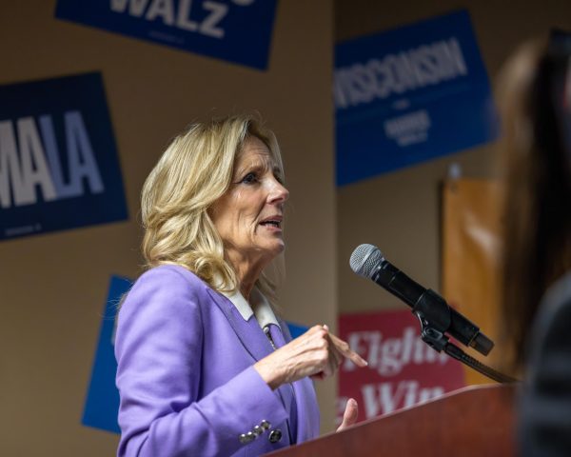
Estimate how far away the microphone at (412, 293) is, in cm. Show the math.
Opposite edges: (352, 251), (492, 349)
True size parallel to the image plane ~ 29.8 cm
Size in the image = sqrt((492 - 352)**2 + (349 - 251)**2) = 171 px
Focal length ~ 2750 px
Depth = focal length * true size / size in the image = 2750 * 29.8 / 171 = 479.2 cm
